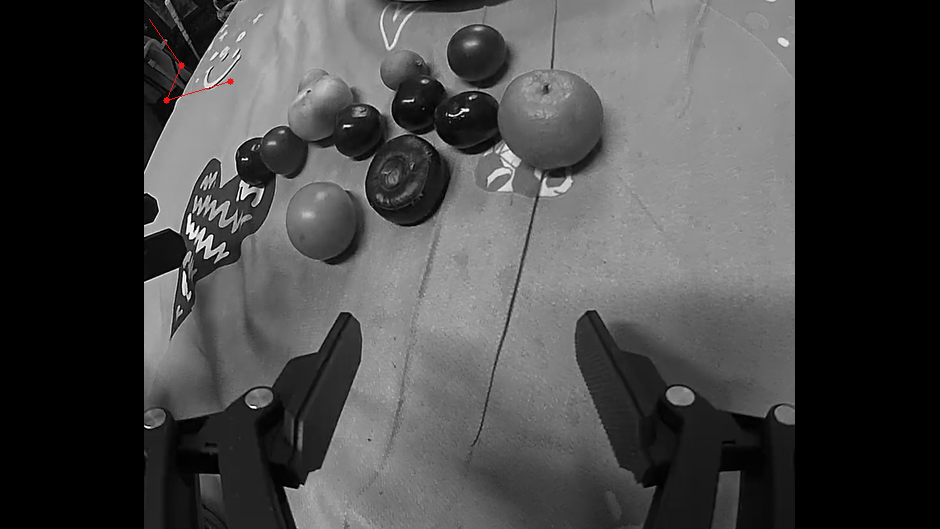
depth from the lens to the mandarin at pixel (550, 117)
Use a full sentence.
Relative to the camera, the mandarin at pixel (550, 117) sits at a depth of 5.5 inches.

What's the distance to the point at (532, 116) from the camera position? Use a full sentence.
The point at (532, 116) sits 5.6 inches from the camera.

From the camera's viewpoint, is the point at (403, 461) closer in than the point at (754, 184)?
no

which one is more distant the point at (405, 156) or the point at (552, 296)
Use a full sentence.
Given the point at (405, 156) and the point at (552, 296), the farther one from the lens is the point at (405, 156).

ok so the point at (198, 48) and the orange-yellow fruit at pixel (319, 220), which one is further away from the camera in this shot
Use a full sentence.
Between the point at (198, 48) and the orange-yellow fruit at pixel (319, 220), the more distant from the lens is the point at (198, 48).

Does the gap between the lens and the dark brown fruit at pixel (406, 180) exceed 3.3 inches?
yes

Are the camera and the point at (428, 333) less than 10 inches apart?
yes

